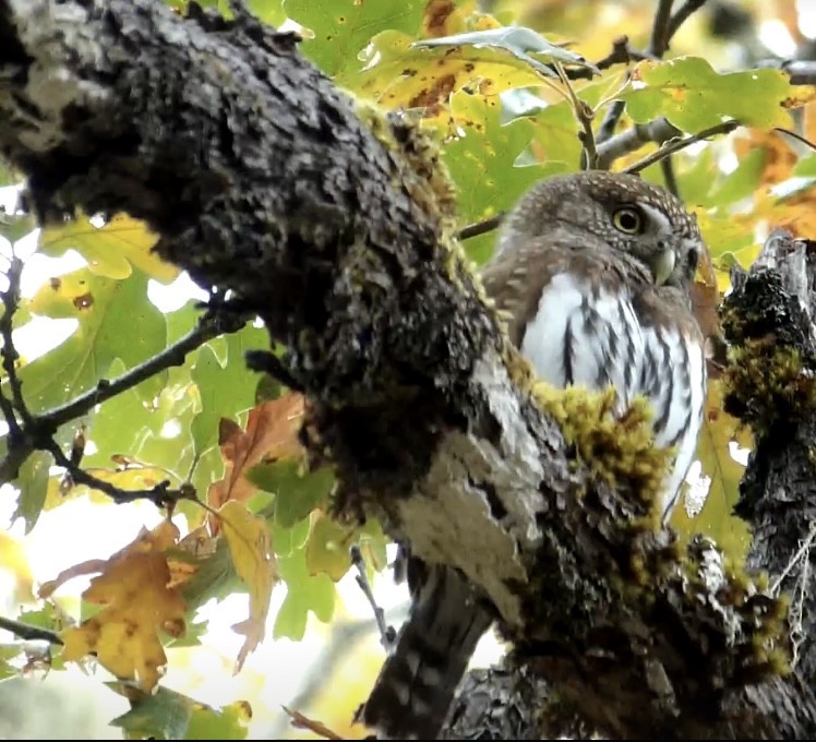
(1) Grasp planning: width of the northern pygmy-owl seen at [572, 333]? No need to be exact.
Solution: about 0.07 meters
(2) How long is the northern pygmy-owl seen at [572, 333] in reality? No need to be exact.
Solution: about 0.17 meters
(3) distance camera the northern pygmy-owl seen at [572, 333]
No need to be exact.
Solution: about 0.46 meters
